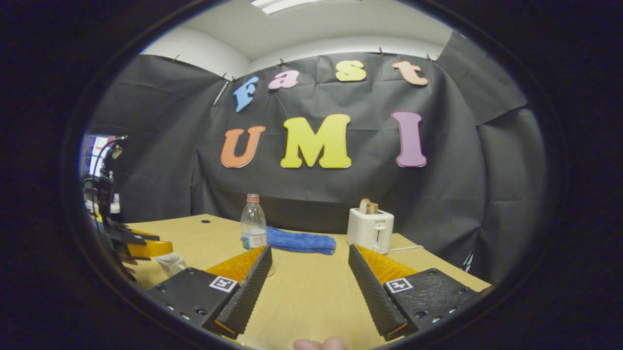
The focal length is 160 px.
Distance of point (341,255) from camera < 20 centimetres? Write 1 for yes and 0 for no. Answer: 0
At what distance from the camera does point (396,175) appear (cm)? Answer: about 67.4 centimetres
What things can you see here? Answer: There is a plastic bottle, a folded cloth, a toaster with bread in it, a table, a two-jawed gripper and big letters on a dark backdrop.
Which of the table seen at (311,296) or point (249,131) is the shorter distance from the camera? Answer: the table seen at (311,296)
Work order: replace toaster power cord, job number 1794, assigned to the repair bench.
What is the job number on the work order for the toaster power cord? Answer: 1794
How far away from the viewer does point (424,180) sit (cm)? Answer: about 62.5 centimetres
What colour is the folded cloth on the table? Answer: Blue
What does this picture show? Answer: A fisheye view from a gripper over a wooden table holding several objects, with colourful letters on a black cloth backdrop behind it.
